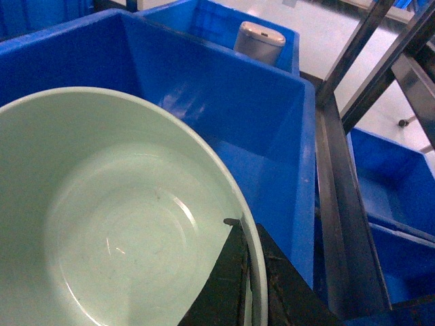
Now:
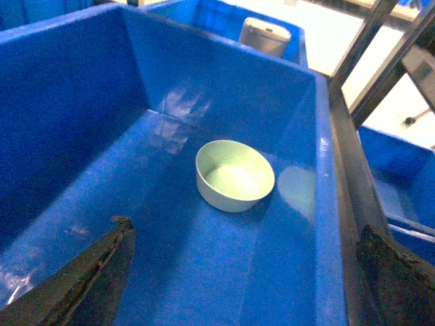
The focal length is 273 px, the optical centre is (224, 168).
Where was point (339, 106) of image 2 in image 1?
[331, 110]
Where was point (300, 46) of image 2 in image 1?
[293, 51]
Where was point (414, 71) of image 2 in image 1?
[402, 79]
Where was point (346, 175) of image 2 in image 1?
[334, 177]
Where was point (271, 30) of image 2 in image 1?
[266, 35]
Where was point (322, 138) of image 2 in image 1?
[305, 145]
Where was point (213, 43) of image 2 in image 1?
[209, 51]
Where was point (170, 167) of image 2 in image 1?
hidden
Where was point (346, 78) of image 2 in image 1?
[340, 81]
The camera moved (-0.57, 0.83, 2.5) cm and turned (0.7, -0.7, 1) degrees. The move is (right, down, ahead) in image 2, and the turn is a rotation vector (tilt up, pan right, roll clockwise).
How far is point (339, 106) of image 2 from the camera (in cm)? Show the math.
In image 1: (331, 110)
Lens distortion: small
With the camera's turn undone = (331, 110) rotated by (-0.7, 0.7, -1) degrees = (334, 111)
Parallax in x = 334 - 339 = -5 px, too small to triangulate
Depth by eye: about 77.5 cm
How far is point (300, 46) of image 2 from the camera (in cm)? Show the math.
In image 1: (293, 51)
Lens distortion: small
With the camera's turn undone = (293, 51) rotated by (-0.7, 0.7, -1) degrees = (294, 53)
Parallax in y = 53 - 46 = 7 px, too small to triangulate
Depth by eye: about 60.3 cm
